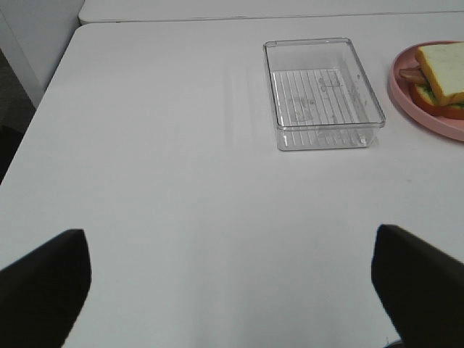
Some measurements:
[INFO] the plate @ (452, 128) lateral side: right
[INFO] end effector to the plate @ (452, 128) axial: 0.335 meters
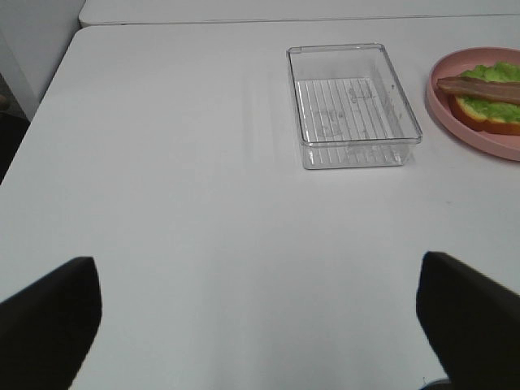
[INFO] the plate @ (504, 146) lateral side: right
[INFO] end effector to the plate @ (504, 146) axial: 0.335 meters
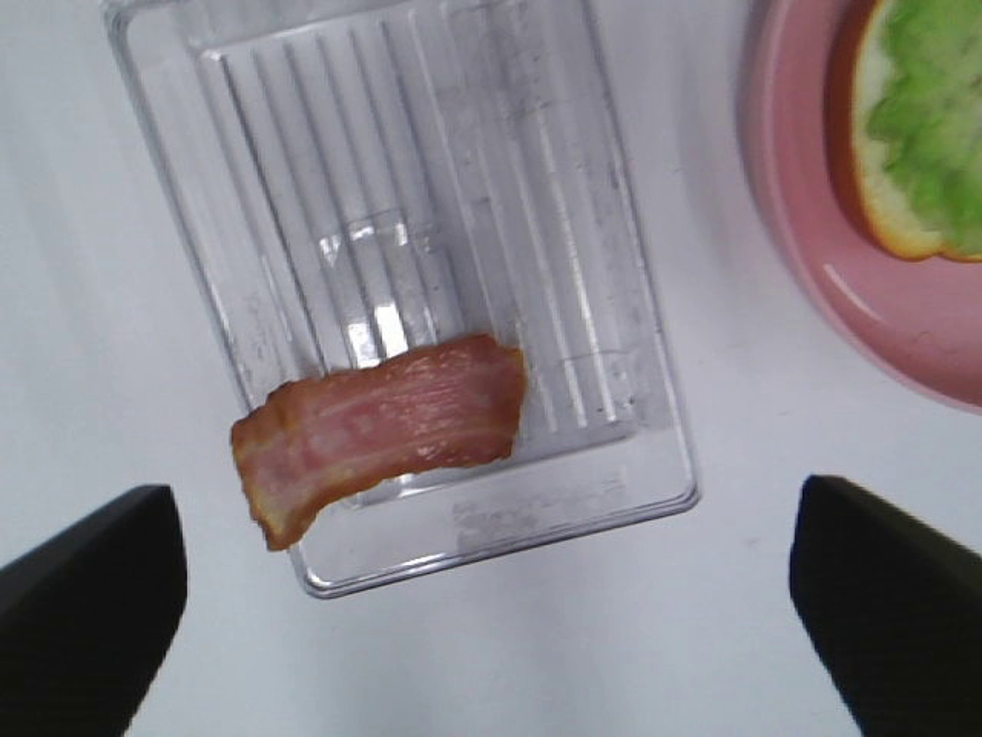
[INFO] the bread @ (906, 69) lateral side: right
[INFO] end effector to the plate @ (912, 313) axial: 0.160 meters
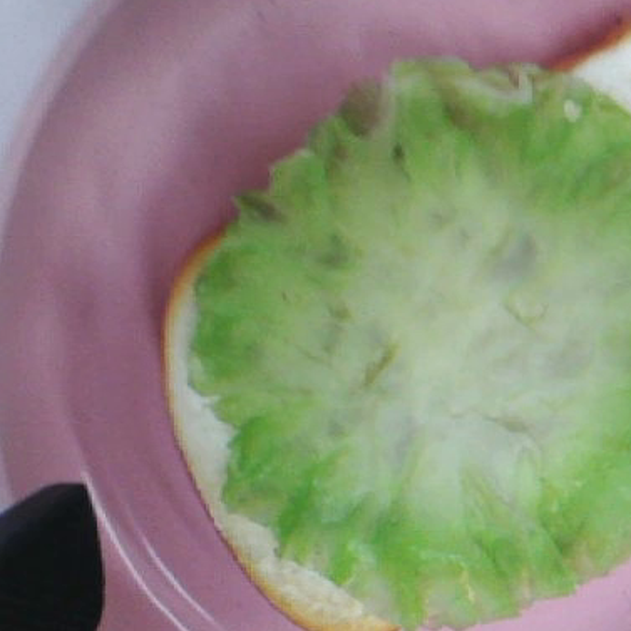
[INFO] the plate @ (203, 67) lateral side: left
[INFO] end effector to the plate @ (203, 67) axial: 0.074 meters
